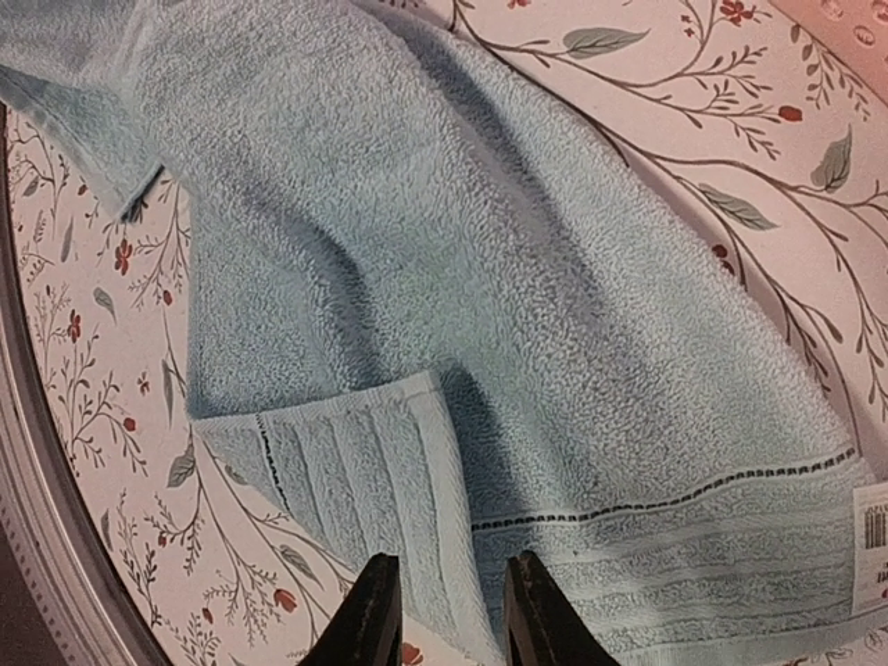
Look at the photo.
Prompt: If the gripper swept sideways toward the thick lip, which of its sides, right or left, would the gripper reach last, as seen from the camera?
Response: left

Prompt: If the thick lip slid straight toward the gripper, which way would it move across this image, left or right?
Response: right

